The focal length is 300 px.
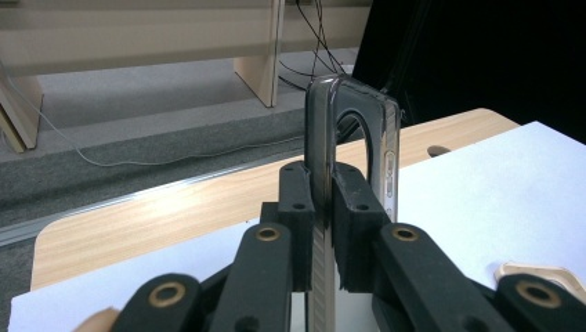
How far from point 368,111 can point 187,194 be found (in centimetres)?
29.0

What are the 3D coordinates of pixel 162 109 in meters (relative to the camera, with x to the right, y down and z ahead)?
(-0.749, -0.324, 1.719)

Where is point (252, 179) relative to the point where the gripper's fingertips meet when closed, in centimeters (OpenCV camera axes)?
(-6.4, 1.0, 29.1)

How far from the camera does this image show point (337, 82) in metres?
0.11

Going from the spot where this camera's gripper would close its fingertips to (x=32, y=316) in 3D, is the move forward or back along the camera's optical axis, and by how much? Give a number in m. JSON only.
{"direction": "forward", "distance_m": 0.118}

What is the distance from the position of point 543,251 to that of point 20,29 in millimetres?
1646

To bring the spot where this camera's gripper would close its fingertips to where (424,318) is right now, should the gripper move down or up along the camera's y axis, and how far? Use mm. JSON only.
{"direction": "down", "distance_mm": 18}

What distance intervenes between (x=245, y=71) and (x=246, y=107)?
321mm

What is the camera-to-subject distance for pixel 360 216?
0.08 metres

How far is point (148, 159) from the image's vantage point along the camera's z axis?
1391 millimetres

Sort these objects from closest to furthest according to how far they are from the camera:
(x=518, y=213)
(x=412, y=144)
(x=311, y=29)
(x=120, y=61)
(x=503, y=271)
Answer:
(x=503, y=271) → (x=518, y=213) → (x=412, y=144) → (x=120, y=61) → (x=311, y=29)

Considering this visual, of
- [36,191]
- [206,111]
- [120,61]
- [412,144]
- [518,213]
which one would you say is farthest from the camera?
[206,111]

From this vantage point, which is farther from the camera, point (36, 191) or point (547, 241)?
point (36, 191)

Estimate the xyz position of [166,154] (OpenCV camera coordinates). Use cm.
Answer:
(-60.2, -5.8, 142.9)

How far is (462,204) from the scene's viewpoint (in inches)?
14.94

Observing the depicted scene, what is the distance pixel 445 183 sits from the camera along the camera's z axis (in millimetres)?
406

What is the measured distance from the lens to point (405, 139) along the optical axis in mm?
520

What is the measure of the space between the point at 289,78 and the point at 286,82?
0.222 ft

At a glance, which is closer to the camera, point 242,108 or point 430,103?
point 430,103

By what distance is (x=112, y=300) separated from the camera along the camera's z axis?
0.809 ft

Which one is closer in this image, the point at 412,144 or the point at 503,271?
the point at 503,271

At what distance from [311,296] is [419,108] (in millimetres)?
1524

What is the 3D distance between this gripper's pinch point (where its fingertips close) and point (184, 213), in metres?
0.28

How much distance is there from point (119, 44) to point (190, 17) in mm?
328

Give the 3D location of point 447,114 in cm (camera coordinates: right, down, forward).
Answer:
(68.7, -23.3, 132.9)

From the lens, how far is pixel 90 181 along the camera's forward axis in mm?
1261

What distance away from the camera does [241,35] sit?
1.50m
